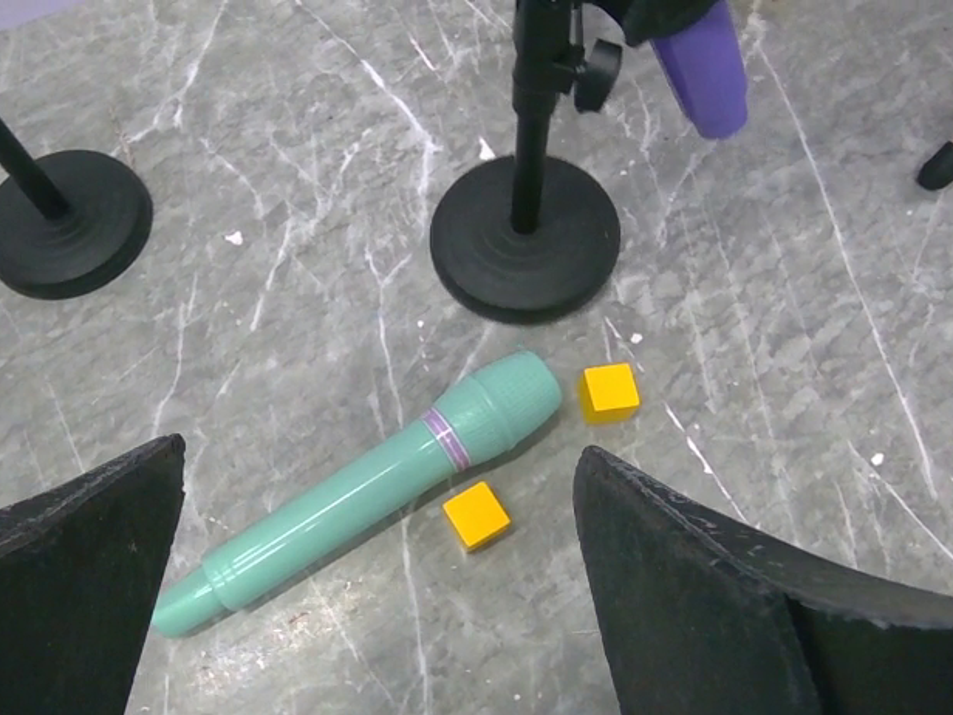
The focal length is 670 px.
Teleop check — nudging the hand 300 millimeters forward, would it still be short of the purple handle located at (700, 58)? nope
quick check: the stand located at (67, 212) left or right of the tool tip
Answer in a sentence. In the photo, the stand located at (67, 212) is found to the left of the gripper.
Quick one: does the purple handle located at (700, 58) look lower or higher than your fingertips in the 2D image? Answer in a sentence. The purple handle located at (700, 58) is higher in the 2D image.
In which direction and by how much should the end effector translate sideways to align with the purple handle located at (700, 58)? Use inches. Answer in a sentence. The left-right offset of the purple handle located at (700, 58) with respect to the end effector is 5.2 inches right.
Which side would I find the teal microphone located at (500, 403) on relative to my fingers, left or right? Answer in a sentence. Relative to my fingers, the teal microphone located at (500, 403) is on my right.
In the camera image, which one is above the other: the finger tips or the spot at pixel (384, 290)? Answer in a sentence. The spot at pixel (384, 290) appears above the finger tips in the camera image.
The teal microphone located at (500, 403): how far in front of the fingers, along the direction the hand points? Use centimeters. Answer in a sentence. The axial distance from the jaws to the teal microphone located at (500, 403) is 12.3 centimeters.
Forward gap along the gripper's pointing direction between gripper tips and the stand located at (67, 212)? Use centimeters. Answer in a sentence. In the pointing direction, the distance still to close between the jaws and the stand located at (67, 212) is 26.7 centimeters.
